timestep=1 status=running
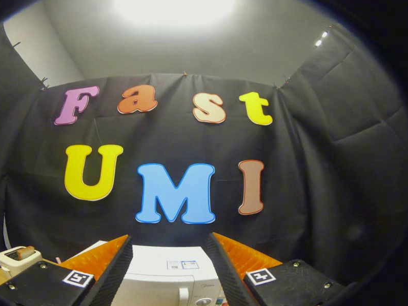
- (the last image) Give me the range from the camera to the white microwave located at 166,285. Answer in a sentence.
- The picture puts the white microwave located at 166,285 at a depth of 26.0 centimetres.
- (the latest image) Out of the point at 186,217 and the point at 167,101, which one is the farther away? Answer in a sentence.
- Depth comparison of the point at 186,217 and the point at 167,101: the farther is the point at 167,101.
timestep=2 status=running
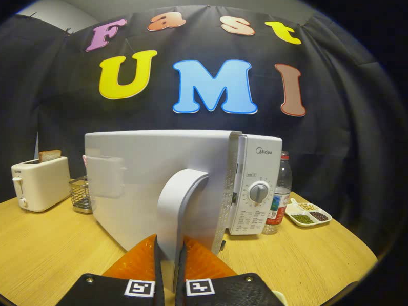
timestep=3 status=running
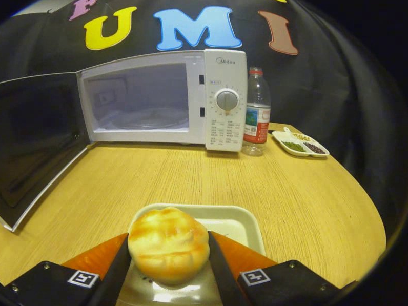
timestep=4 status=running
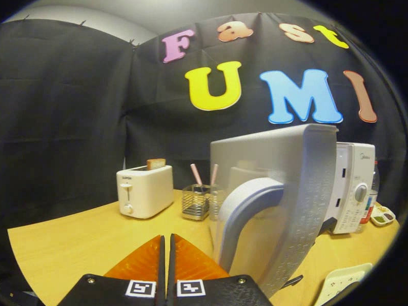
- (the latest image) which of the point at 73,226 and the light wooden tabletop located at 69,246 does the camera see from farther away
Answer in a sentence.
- Of the point at 73,226 and the light wooden tabletop located at 69,246, the one sitting further away is the point at 73,226.
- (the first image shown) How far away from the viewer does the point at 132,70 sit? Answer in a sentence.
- The range from the camera to the point at 132,70 is 195.4 centimetres.
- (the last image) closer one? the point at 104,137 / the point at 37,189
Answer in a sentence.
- Comparing how far the point at 104,137 and the point at 37,189 are from the camera, the nearer is the point at 37,189.
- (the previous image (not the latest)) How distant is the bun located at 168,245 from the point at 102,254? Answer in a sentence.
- The point at 102,254 and the bun located at 168,245 are 5.0 centimetres apart.
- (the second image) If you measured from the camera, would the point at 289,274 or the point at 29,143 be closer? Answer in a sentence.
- Between the point at 289,274 and the point at 29,143, the one closer to the camera is the point at 289,274.
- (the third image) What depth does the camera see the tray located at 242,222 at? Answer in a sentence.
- Relative to the camera, the tray located at 242,222 sits at a depth of 19.9 centimetres.
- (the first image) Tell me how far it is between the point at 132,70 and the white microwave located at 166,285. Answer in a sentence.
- The distance separating the point at 132,70 and the white microwave located at 166,285 is roughly 255.7 centimetres.
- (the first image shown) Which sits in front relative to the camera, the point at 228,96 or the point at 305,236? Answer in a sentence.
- Out of the point at 228,96 and the point at 305,236, closest to the camera is the point at 305,236.
